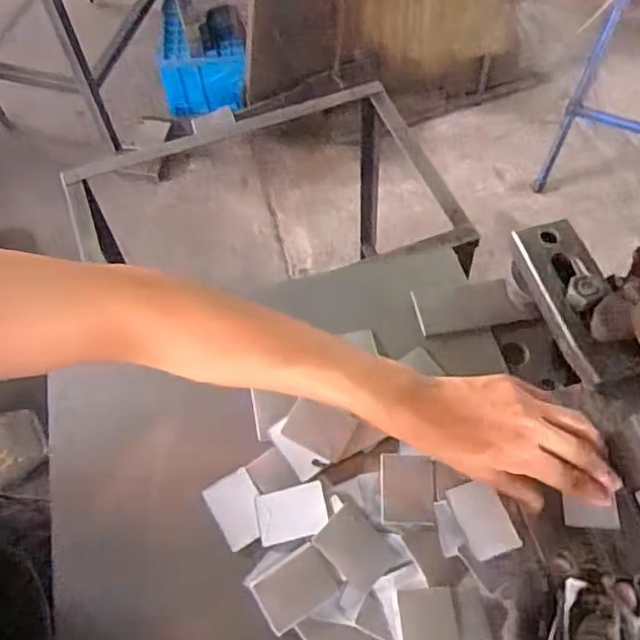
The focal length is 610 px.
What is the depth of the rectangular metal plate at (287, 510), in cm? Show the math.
Edges: (257, 521), (326, 504)
Physical size: about 4.8 cm
Size in the image = sqrt((326 - 257)^2 + (521 - 504)^2) = 71 px
Distance = focal length * physical size / size in the image = 610 * 4.8 / 71 = 41.2 cm
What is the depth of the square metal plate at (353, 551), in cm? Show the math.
Edges: (332, 516), (384, 575)
Physical size: about 5.1 cm
Size in the image = sqrt((384 - 332)^2 + (575 - 516)^2) = 79 px
Distance = focal length * physical size / size in the image = 610 * 5.1 / 79 = 39.4 cm
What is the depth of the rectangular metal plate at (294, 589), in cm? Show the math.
Edges: (261, 612), (331, 563)
Physical size: about 5.5 cm
Size in the image = sqrt((331 - 261)^2 + (612 - 563)^2) = 85 px
Distance = focal length * physical size / size in the image = 610 * 5.5 / 85 = 39.5 cm
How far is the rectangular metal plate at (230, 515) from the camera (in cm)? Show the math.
Edges: (221, 478), (255, 541)
Physical size: about 4.9 cm
Size in the image = sqrt((255 - 221)^2 + (541 - 478)^2) = 72 px
Distance = focal length * physical size / size in the image = 610 * 4.9 / 72 = 41.5 cm
